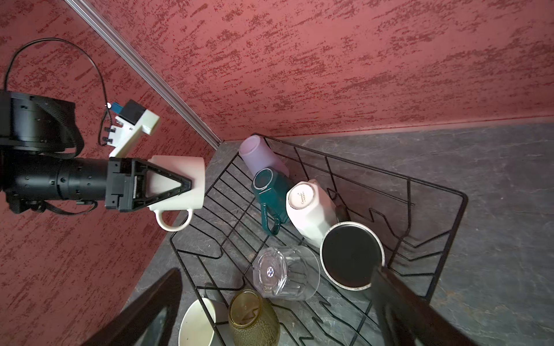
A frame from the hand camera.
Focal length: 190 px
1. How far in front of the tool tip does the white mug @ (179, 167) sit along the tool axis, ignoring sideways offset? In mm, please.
210 mm ahead.
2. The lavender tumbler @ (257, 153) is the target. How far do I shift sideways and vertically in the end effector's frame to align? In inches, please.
You'd move 1.2 in left and 3.1 in down.
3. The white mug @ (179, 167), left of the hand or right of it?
That's left.
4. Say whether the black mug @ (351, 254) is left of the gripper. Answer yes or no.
no
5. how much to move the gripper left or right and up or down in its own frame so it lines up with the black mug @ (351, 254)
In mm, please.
Go 102 mm right and 119 mm down.
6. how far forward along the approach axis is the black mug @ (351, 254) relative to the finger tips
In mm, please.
115 mm from the fingertips.
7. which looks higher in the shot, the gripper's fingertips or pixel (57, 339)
In the shot, the gripper's fingertips appear higher than pixel (57, 339).
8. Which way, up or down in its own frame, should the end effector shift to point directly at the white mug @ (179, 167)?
You'd move down.
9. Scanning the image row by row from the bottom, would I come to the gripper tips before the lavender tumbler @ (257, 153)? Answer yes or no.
Yes.
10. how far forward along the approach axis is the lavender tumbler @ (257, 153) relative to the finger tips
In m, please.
About 0.341 m along the axis.
